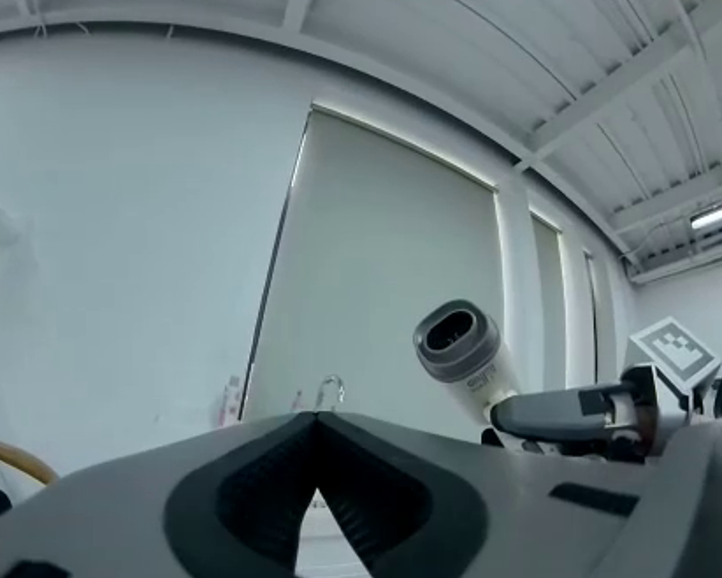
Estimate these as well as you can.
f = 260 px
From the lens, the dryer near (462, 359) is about 191 millimeters away.
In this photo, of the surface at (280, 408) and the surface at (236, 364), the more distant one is the surface at (280, 408).
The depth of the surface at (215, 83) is 1005 millimeters.
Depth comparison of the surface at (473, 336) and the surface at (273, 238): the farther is the surface at (273, 238).
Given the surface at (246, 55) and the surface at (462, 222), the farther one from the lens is the surface at (462, 222).
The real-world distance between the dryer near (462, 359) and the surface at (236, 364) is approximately 826 millimeters.
